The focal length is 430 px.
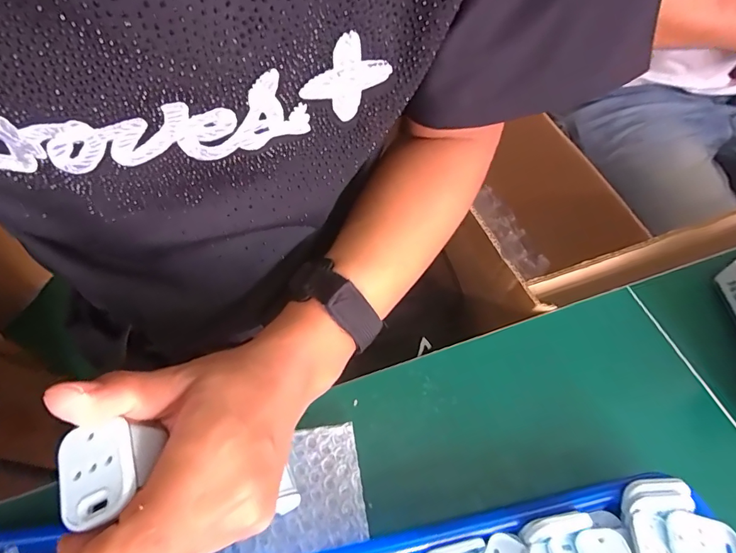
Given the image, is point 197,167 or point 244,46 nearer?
point 244,46

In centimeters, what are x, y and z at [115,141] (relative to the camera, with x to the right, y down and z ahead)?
(-10.8, -5.7, 17.7)

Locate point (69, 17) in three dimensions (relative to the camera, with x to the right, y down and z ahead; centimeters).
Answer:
(-9.5, -8.2, 13.2)

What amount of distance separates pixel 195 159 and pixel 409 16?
11.0 cm

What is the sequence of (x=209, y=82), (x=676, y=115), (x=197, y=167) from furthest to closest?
(x=676, y=115) → (x=197, y=167) → (x=209, y=82)

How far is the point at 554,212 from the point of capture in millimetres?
787

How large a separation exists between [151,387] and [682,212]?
759mm

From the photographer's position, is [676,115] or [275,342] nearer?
[275,342]

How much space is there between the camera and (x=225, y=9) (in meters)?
0.14

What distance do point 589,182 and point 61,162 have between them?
73.3 centimetres

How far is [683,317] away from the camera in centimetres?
43.3

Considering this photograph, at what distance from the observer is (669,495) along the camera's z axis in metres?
0.28

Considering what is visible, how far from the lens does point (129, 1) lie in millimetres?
129

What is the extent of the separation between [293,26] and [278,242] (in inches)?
5.90

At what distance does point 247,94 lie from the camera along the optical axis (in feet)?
0.56

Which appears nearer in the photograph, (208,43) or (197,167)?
(208,43)

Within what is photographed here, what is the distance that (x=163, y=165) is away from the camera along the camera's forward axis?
0.20 m

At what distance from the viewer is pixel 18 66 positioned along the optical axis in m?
0.14

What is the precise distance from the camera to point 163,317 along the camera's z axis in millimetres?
297

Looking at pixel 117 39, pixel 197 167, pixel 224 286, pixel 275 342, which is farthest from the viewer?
pixel 224 286

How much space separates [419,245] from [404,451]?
0.15m

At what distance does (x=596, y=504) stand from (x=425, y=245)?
0.20 meters

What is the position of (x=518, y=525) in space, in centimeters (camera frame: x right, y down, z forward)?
(9.3, 15.6, 27.2)
